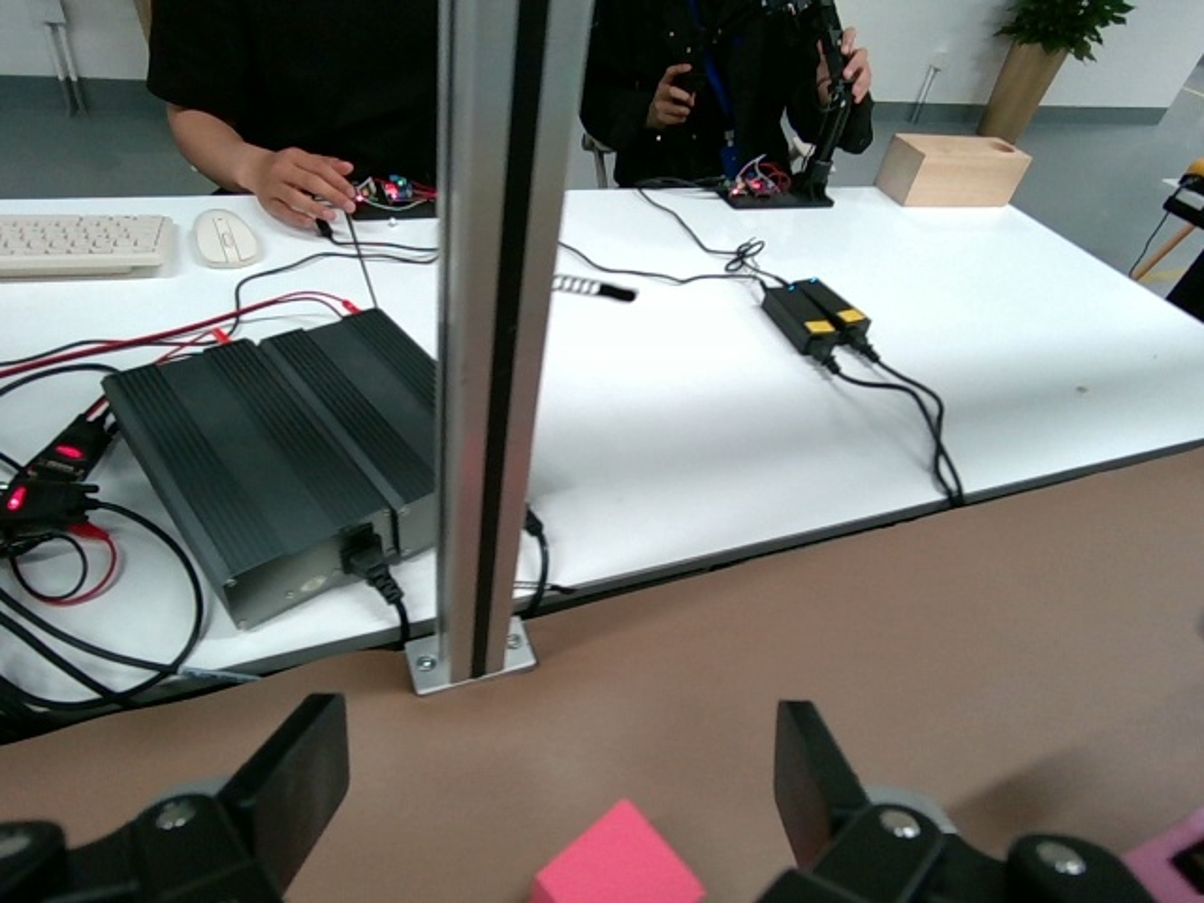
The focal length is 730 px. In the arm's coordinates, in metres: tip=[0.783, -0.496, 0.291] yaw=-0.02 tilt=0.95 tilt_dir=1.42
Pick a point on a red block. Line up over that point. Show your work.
Red block: pixel (619, 866)
Where the gripper would land: below the picture
Offset right in the picture ≈ 0.054 m
Offset up in the picture ≈ 0.054 m
Picture right, in the arm's axes = (cos(yaw), sin(yaw)) = (cos(-0.02), sin(-0.02)) = (1.000, -0.020)
Picture up, in the arm's axes = (-sin(yaw), cos(yaw)) = (0.020, 1.000)
Move = offset right × picture right + offset up × picture up = 0.054 × (1.000, -0.020) + 0.054 × (0.020, 1.000) = (0.055, 0.053) m
Target = tip + move = (0.783, -0.496) + (0.055, 0.053) = (0.838, -0.443) m
Length of the move = √(0.055² + 0.053²) = 0.076 m
Already lined up (within 0.02 m)? 0.076 ≥ 0.02, so no
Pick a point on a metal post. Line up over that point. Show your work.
Metal post: pixel (493, 341)
Where the gripper would land: below the picture
Offset right in the picture ≈ -0.034 m
Offset up in the picture ≈ 0.175 m
Picture right, in the arm's axes = (cos(yaw), sin(yaw)) = (cos(-0.02), sin(-0.02)) = (1.000, -0.020)
Picture up, in the arm's axes = (-sin(yaw), cos(yaw)) = (0.020, 1.000)
Move = offset right × picture right + offset up × picture up = -0.034 × (1.000, -0.020) + 0.175 × (0.020, 1.000) = (-0.031, 0.176) m
Target = tip + move = (0.783, -0.496) + (-0.031, 0.176) = (0.752, -0.320) m
Length of the move = √((-0.031)² + 0.176²) = 0.179 m
Already lined up (within 0.02 m)? 0.179 ≥ 0.02, so no
